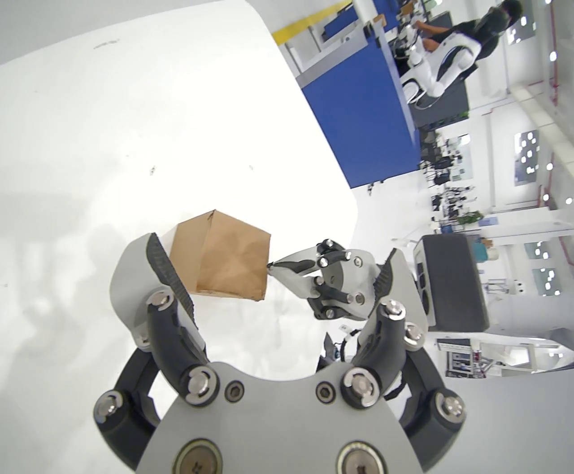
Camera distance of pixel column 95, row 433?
18 cm
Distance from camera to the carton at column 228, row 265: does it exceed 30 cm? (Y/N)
N
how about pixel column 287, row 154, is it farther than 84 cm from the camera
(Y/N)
N
